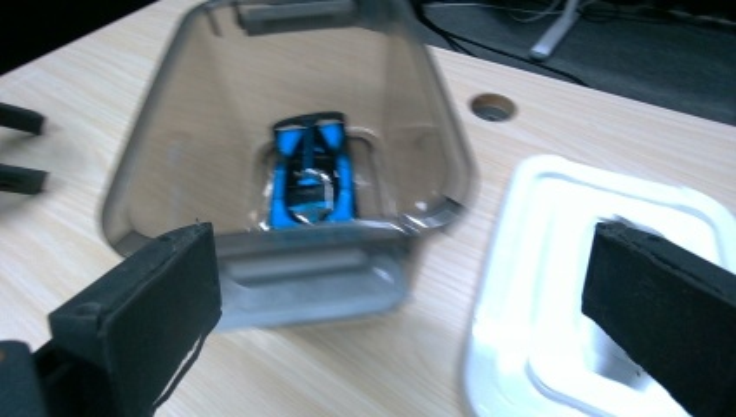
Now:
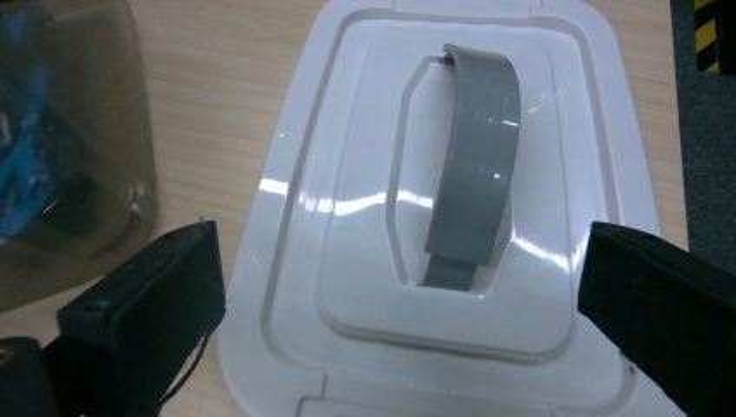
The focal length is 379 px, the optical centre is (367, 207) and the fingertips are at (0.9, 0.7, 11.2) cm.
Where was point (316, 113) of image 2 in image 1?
[520, 237]
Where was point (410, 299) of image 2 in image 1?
[593, 381]
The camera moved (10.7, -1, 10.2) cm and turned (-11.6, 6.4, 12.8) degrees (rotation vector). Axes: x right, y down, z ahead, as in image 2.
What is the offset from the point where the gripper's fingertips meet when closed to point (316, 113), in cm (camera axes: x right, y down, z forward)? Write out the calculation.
Same point in image 1: (520, 237)
Lens distortion: small
With the camera's turn undone = (520, 237) rotated by (11.6, -6.4, -12.8) degrees = (469, 132)
Parallax in x = 469 - 316 = 153 px
Pixels from centre = 469 - 367 = 102 px
Depth = (focal length · move right - pixels from centre · move ahead) / parallax = (379 · 10.7 - 102 · 10.2) / 153 = (4055.3 - 1040.4) / 153 = 3014.9 / 153 = 19.7 cm
Right of the camera = (x - centre x) · depth / focal length = (316 - 367) · 19.7 / 379 = -2.7 cm
Down from the camera = (y - centre y) · depth / focal length = (113 - 207) · 19.7 / 379 = -4.9 cm
From the fingertips = (right, down, depth) - fingertips = (-2.7, -4.9, 19.7) - (0.9, 0.7, 11.2) = (-3.6, -5.6, 8.5) cm
Between the fingers? no
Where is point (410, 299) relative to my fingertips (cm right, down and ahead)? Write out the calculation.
Same point in image 1: (593, 381)
Lens distortion: small
With the camera's turn undone = (593, 381) rotated by (11.6, -6.4, -12.8) degrees = (550, 246)
Parallax in x = 550 - 410 = 140 px
Pixels from centre = 550 - 367 = 183 px
Depth = (focal length · move right - pixels from centre · move ahead) / parallax = (379 · 10.7 - 183 · 10.2) / 140 = (4055.3 - 1866.6) / 140 = 2188.7 / 140 = 15.6 cm
Right of the camera = (x - centre x) · depth / focal length = (410 - 367) · 15.6 / 379 = 1.8 cm
Down from the camera = (y - centre y) · depth / focal length = (299 - 207) · 15.6 / 379 = 3.8 cm
From the fingertips = (right, down, depth) - fingertips = (1.8, 3.8, 15.6) - (0.9, 0.7, 11.2) = (0.9, 3.1, 4.4) cm
Between the fingers? no
